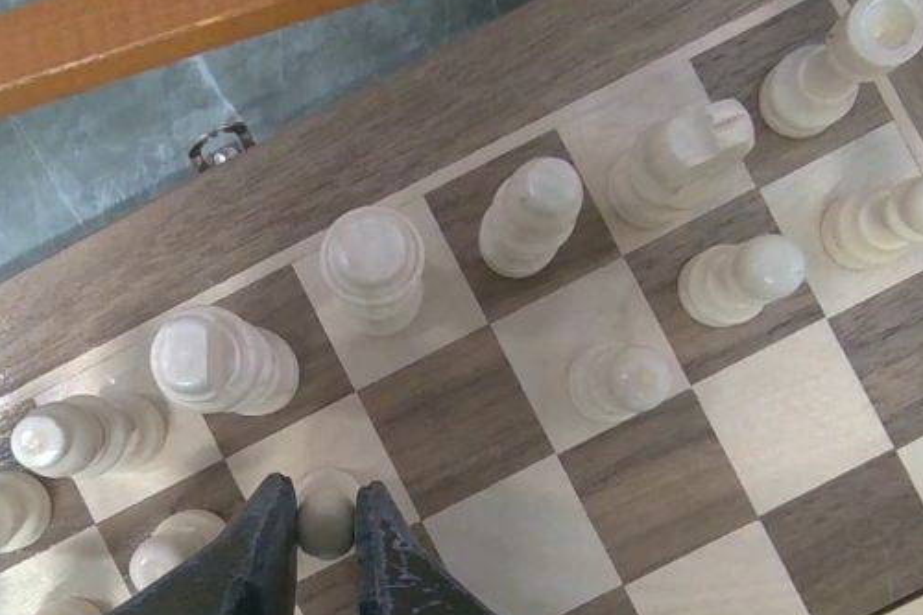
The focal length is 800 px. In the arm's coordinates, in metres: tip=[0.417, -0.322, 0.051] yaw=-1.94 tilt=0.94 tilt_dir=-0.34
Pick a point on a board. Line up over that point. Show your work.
Board: pixel (857, 501)
Spot straight below the gripper: (336, 492)
Error right in the image: about 0.106 m
Error up in the image: about 0.000 m
Image right, in the arm's axes = (cos(yaw), sin(yaw)) = (cos(-1.94), sin(-1.94)) = (-0.361, -0.933)
Image up, in the arm's axes = (-sin(yaw), cos(yaw)) = (0.933, -0.361)
Move = error right * image right + error up * image up = 0.106 * (-0.361, -0.933) + 0.000 * (0.933, -0.361) = (-0.038, -0.099) m
Target = tip + move = (0.417, -0.322) + (-0.038, -0.099) = (0.379, -0.421) m
Distance to move = sqrt((-0.038)^2 + (-0.099)^2) = 0.106 m
Already lined up (within 0.02 m)? 0.106 >= 0.02, so no
